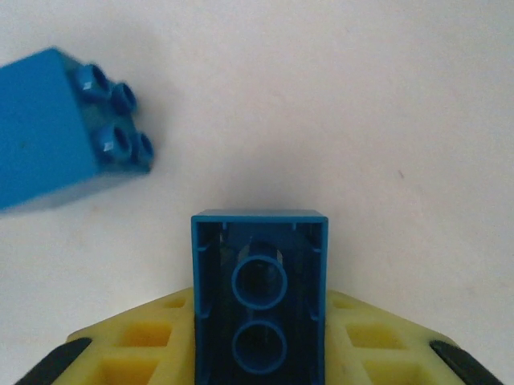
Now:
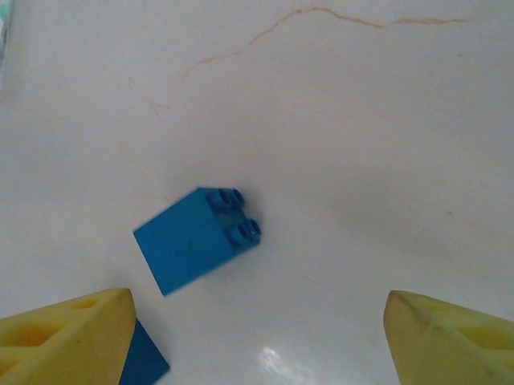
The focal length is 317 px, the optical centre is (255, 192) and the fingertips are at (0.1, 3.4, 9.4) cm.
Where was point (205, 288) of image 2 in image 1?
[57, 222]
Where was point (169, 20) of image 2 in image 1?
out of view
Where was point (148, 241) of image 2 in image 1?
out of view
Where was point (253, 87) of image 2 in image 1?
out of view
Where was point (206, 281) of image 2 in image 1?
[61, 214]
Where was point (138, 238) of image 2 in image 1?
out of view
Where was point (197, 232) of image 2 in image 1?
[40, 124]
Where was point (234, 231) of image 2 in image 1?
[107, 136]
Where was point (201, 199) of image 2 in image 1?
[57, 71]
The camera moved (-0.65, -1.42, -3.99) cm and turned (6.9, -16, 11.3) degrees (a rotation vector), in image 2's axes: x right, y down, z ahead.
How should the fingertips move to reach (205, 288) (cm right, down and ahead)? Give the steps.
Same point in image 1: (57, 222)
Lens distortion: small
With the camera's turn undone = (57, 222) rotated by (-6.9, 16, -11.3) degrees = (173, 282)
Parallax in x = 173 - 205 = -32 px
Pixels from centre = 173 - 255 = -82 px
Depth = (focal length × move right - pixels from centre × move ahead) / parallax = (317 × (-0.65) - (-82) × (-3.99)) / (-32) = (-206.05 - 327.18) / (-32) = -533.23 / (-32) = 16.7 cm
Right of the camera = (x - centre x) × depth / focal length = (205 - 255) × 16.7 / 317 = -2.6 cm
Down from the camera = (y - centre y) × depth / focal length = (288 - 192) × 16.7 / 317 = 5.1 cm
Offset = (right, down, depth) - fingertips = (-2.6, 5.1, 16.7) - (0.1, 3.4, 9.4) = (-2.7, 1.7, 7.3) cm
Between the fingers? no
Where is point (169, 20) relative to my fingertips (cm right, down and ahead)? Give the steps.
Same point in image 1: out of view, so can't triangulate
Depth ≈ 16.7 cm
Right of the camera ≈ -4.6 cm
Down from the camera ≈ -9.2 cm
Offset = (right, down, depth) - fingertips = (-4.6, -9.2, 16.7) - (0.1, 3.4, 9.4) = (-4.7, -12.6, 7.3) cm
Between the fingers? no
